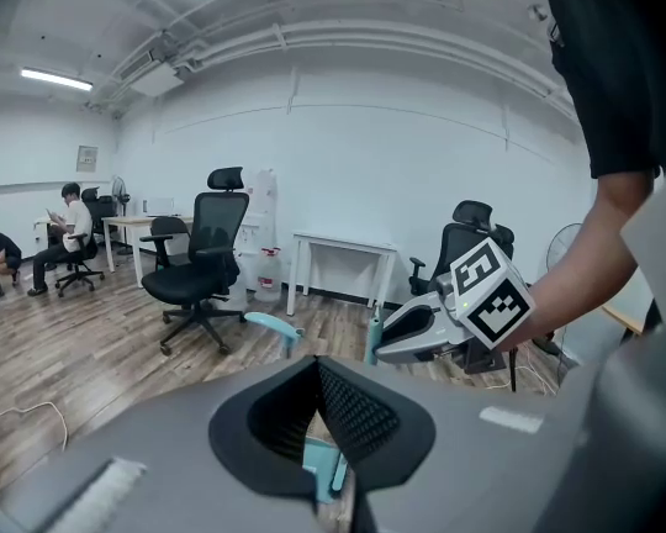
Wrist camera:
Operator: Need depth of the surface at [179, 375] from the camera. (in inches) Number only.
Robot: 29.4
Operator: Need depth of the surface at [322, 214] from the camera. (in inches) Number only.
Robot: 77.0
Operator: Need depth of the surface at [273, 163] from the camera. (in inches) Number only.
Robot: 74.1
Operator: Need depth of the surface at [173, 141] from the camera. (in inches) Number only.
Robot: 76.0
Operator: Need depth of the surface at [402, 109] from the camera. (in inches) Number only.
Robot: 62.3
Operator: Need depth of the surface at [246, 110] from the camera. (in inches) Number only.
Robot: 68.9
